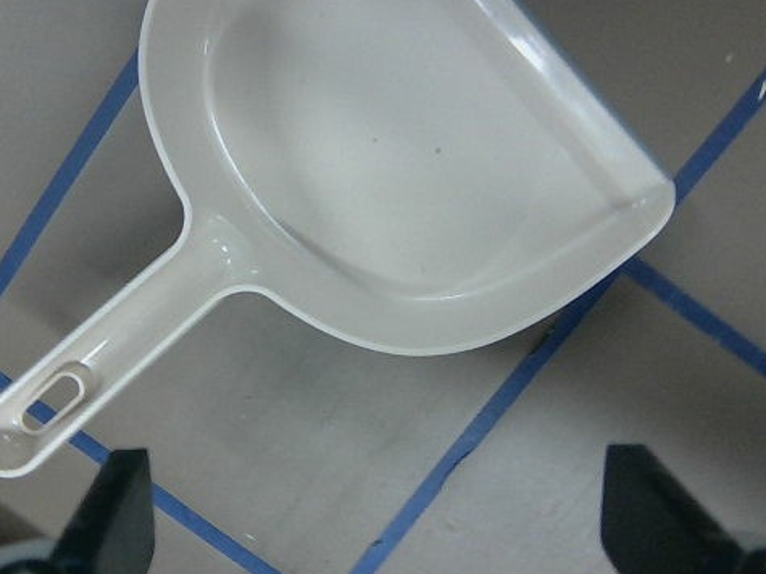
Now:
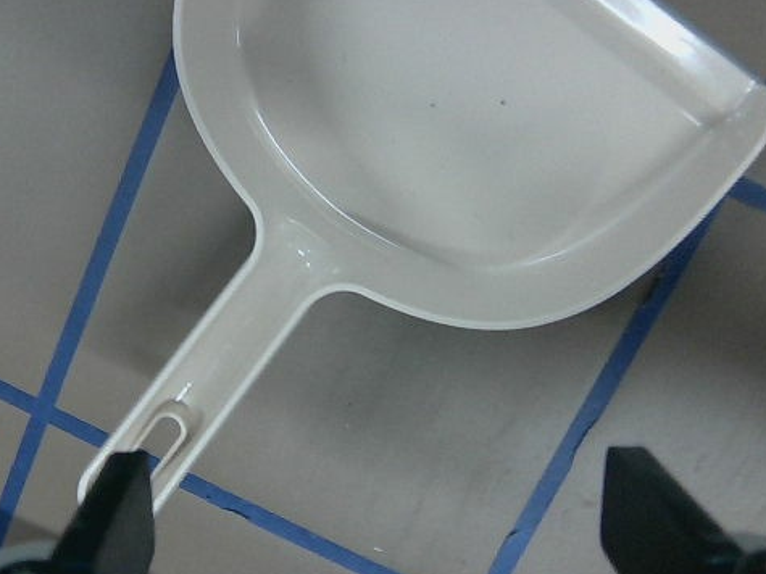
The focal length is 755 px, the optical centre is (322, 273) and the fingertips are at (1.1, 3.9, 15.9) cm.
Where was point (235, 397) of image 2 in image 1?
[135, 370]
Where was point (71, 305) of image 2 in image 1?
[4, 253]
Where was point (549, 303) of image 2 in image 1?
[445, 337]
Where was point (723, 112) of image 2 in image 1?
[630, 197]
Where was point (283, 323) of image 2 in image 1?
[193, 310]
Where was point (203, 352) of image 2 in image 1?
[115, 323]
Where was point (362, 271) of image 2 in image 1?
[278, 277]
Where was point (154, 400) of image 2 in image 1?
[59, 358]
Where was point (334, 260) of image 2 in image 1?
[254, 262]
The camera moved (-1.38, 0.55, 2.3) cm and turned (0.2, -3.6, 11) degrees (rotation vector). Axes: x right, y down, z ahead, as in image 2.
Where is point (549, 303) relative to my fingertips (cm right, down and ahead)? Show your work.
Match in image 1: (445, 337)
Lens distortion: small
With the camera's turn undone = (445, 337) rotated by (-0.2, 3.6, -11) degrees = (504, 311)
Shift in x = 504 - 549 = -45 px
Pixels from centre = 504 - 322 = 182 px
Depth = (focal length * move right - pixels from centre * move ahead) / shift = (755 * (-1.38) - 182 * 2.3) / (-45) = (-1041.9 - 418.6) / (-45) = -1460.5 / (-45) = 32.5 cm
Right of the camera = (x - centre x) * depth / focal length = (549 - 322) * 32.5 / 755 = 9.8 cm
Down from the camera = (y - centre y) * depth / focal length = (303 - 273) * 32.5 / 755 = 1.3 cm
From the fingertips = (right, down, depth) - fingertips = (9.8, 1.3, 32.5) - (1.1, 3.9, 15.9) = (8.7, -2.6, 16.6) cm
Between the fingers? no
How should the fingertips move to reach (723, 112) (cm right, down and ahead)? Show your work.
Match in image 1: (630, 197)
Lens distortion: small
With the camera's turn undone = (630, 197) rotated by (-0.2, 3.6, -11) degrees = (666, 134)
Shift in x = 666 - 723 = -57 px
Pixels from centre = 666 - 322 = 344 px
Depth = (focal length * move right - pixels from centre * move ahead) / shift = (755 * (-1.38) - 344 * 2.3) / (-57) = (-1041.9 - 791.2) / (-57) = -1833.1 / (-57) = 32.2 cm
Right of the camera = (x - centre x) * depth / focal length = (723 - 322) * 32.2 / 755 = 17.1 cm
Down from the camera = (y - centre y) * depth / focal length = (112 - 273) * 32.2 / 755 = -6.9 cm
From the fingertips = (right, down, depth) - fingertips = (17.1, -6.9, 32.2) - (1.1, 3.9, 15.9) = (16.0, -10.8, 16.3) cm
Between the fingers? no
